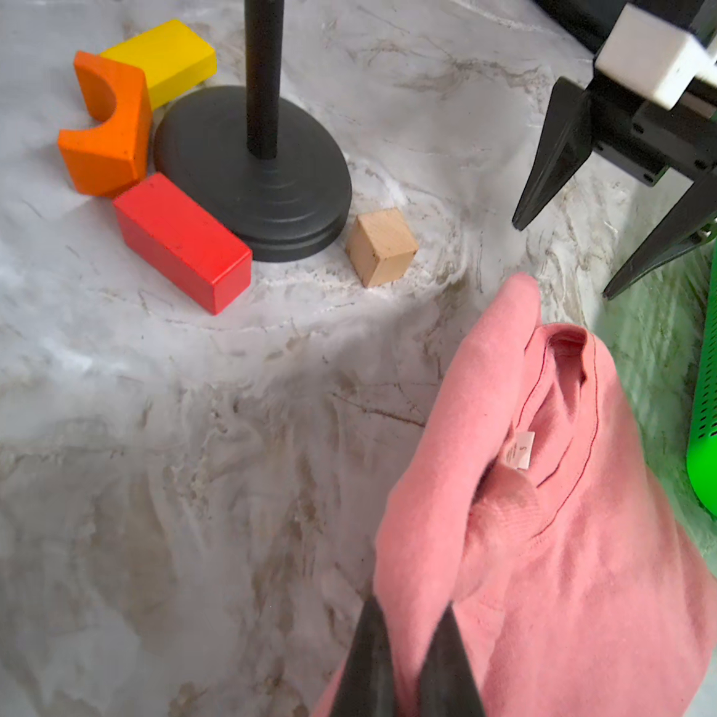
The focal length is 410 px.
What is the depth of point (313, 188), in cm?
24.4
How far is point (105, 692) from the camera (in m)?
0.155
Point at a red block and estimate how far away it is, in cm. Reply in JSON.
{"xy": [182, 239], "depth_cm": 19.2}
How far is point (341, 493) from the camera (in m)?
0.210
